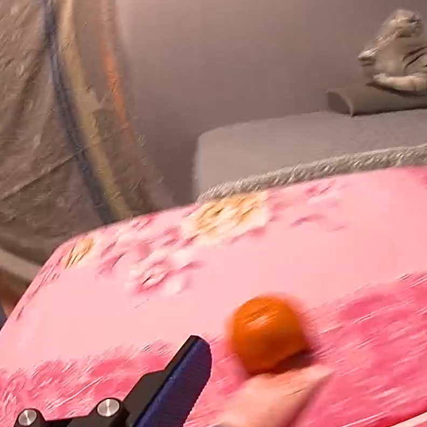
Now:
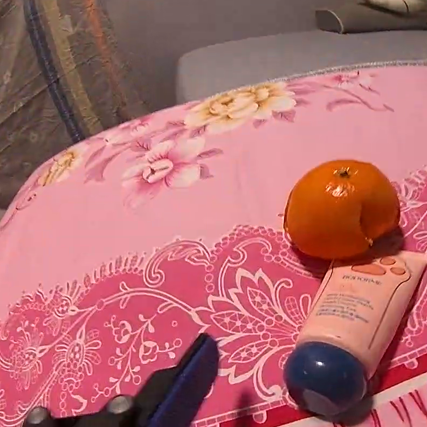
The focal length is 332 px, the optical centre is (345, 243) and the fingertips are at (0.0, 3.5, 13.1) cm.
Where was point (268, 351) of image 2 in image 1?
out of view
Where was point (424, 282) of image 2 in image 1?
[320, 391]
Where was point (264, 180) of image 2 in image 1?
[228, 295]
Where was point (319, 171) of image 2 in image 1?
[247, 307]
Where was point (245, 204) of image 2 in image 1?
[211, 314]
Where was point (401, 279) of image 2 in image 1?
[296, 389]
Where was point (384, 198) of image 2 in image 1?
[289, 331]
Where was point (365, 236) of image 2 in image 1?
[275, 357]
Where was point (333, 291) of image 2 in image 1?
[245, 395]
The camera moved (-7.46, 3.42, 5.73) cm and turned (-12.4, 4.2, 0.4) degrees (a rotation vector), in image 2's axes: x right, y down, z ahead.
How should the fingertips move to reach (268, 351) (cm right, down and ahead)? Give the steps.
In image 1: out of view, so can't triangulate
Depth ≈ 14.6 cm
Right of the camera ≈ -3.6 cm
Down from the camera ≈ 5.0 cm
From the fingertips = (right, down, depth) − fingertips = (-3.6, 5.0, 14.6) − (0.0, 3.5, 13.1) = (-3.6, 1.5, 1.5) cm
Between the fingers? no
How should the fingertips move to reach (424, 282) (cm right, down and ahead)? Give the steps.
In image 1: (320, 391)
Lens distortion: significant, but it mostly cancels in the depth
Corrected for the turn = (320, 391) rotated by (12.4, -4.2, -0.4) degrees = (299, 312)
Parallax in x = 299 − 424 = -125 px
Pixels from centre = 299 − 345 = -46 px
Depth = (focal length × move right − pixels from centre × move ahead) / parallax = (332 × (-7.46) − (-46) × 5.73) / (-125) = (-2476.72 − (-263.58)) / (-125) = -2213.14 / (-125) = 17.7 cm
Right of the camera = (x − centre x) × depth / focal length = (424 − 345) × 17.7 / 332 = 4.2 cm
Down from the camera = (y − centre y) × depth / focal length = (282 − 243) × 17.7 / 332 = 2.1 cm
From the fingertips = (right, down, depth) − fingertips = (4.2, 2.1, 17.7) − (0.0, 3.5, 13.1) = (4.2, -1.4, 4.6) cm
Between the fingers? no
